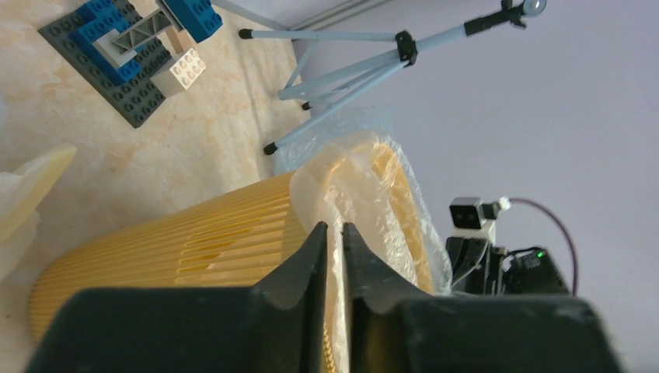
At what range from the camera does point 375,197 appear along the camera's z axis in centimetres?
20.0

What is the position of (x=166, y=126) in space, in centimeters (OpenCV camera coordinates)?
(-23.1, -8.3, 45.8)

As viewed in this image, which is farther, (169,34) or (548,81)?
(548,81)

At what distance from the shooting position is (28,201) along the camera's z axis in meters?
0.18

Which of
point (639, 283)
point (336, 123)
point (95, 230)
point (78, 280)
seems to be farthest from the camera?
point (639, 283)

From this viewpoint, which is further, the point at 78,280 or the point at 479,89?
the point at 479,89

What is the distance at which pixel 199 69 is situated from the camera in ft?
1.52

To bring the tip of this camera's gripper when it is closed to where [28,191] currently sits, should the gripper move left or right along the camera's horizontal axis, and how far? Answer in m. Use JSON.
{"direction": "left", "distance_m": 0.160}

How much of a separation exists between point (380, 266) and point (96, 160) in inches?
15.28

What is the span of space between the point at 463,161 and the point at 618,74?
0.35 m

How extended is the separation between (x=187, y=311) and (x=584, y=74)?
896 millimetres

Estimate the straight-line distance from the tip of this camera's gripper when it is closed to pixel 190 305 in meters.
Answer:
0.12

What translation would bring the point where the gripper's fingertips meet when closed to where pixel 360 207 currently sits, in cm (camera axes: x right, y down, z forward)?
(1.5, -0.7, 4.4)

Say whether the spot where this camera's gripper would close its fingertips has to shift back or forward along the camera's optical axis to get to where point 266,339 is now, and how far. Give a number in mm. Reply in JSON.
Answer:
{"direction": "back", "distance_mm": 119}

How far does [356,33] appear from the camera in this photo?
611 mm

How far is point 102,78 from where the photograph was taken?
37.9 cm

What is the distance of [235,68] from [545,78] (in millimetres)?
656

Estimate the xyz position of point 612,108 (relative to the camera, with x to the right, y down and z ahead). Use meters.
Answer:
(0.582, -0.164, 0.695)

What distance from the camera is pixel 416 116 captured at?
2.775 feet

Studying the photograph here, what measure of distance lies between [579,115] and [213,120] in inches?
29.47

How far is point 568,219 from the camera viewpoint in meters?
0.77

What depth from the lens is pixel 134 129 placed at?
0.41m

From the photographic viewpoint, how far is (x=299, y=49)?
88.2 cm

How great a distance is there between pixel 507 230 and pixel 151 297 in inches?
35.53

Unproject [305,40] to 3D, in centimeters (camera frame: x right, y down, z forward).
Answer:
(-8.2, -39.8, 91.4)

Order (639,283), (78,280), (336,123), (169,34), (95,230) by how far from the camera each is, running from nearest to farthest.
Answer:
(78,280) → (95,230) → (169,34) → (336,123) → (639,283)

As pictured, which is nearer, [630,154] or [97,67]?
[97,67]
